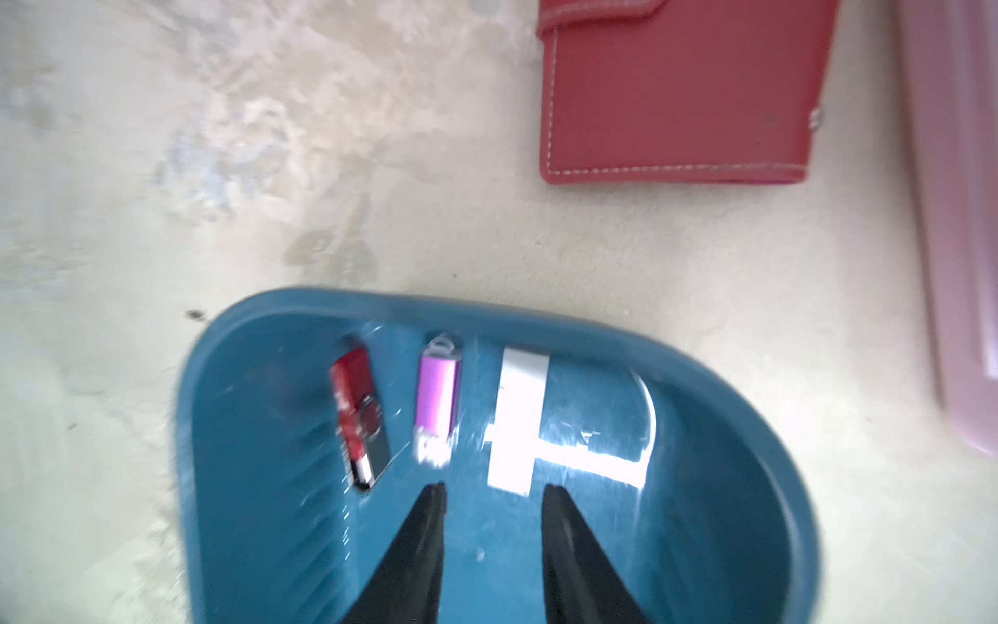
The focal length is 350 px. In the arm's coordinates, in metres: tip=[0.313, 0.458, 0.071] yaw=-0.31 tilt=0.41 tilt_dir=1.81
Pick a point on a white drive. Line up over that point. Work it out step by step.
White drive: at (519, 420)
Where the gripper would land: (523, 423)
Offset right in the image: about -0.002 m
Offset up in the image: about 0.000 m
Image right, in the arm's axes = (cos(yaw), sin(yaw)) = (cos(-0.31), sin(-0.31)) = (0.952, -0.305)
Image up, in the arm's axes = (-sin(yaw), cos(yaw)) = (0.305, 0.952)
Move = offset right * image right + offset up * image up = -0.002 * (0.952, -0.305) + 0.000 * (0.305, 0.952) = (-0.002, 0.001) m
Goal = tip + move = (0.313, 0.458) + (-0.002, 0.001) = (0.311, 0.459) m
Distance to move = sqrt((-0.002)^2 + 0.001^2) = 0.002 m
Lined up before moving (within 0.02 m)? 0.002 < 0.02, so yes
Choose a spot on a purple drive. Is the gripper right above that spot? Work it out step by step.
Purple drive: at (438, 399)
Where the gripper would land: (523, 423)
Offset right in the image: about -0.035 m
Offset up in the image: about 0.009 m
Image right, in the arm's axes = (cos(yaw), sin(yaw)) = (cos(-0.31), sin(-0.31)) = (0.952, -0.305)
Image up, in the arm's axes = (-sin(yaw), cos(yaw)) = (0.305, 0.952)
Move = offset right * image right + offset up * image up = -0.035 * (0.952, -0.305) + 0.009 * (0.305, 0.952) = (-0.031, 0.019) m
Goal = tip + move = (0.313, 0.458) + (-0.031, 0.019) = (0.282, 0.477) m
Distance to move = sqrt((-0.031)^2 + 0.019^2) = 0.036 m
Lined up (within 0.02 m)? 0.036 >= 0.02, so no
